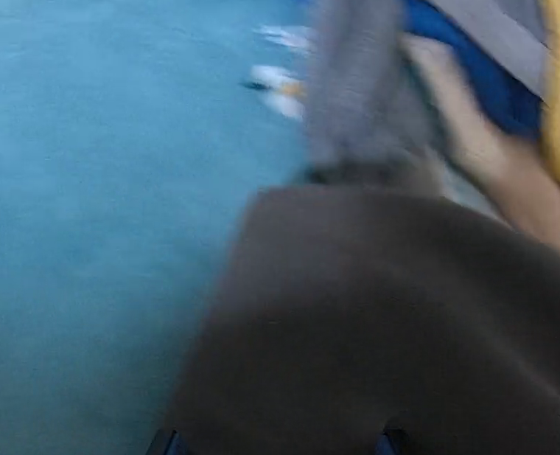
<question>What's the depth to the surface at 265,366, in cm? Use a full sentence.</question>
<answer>From where the picture was taken, the surface at 265,366 is about 12.9cm away.</answer>
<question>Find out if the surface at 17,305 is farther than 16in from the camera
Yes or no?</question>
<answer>No.</answer>
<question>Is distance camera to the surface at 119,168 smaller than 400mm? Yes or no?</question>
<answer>Yes.</answer>
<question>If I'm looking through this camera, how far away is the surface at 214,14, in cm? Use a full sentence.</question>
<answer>From the lens, the surface at 214,14 is about 26.1cm away.</answer>
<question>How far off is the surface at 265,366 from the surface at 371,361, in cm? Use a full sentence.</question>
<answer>The estimated distance from the surface at 265,366 to the surface at 371,361 is 3.2cm.</answer>
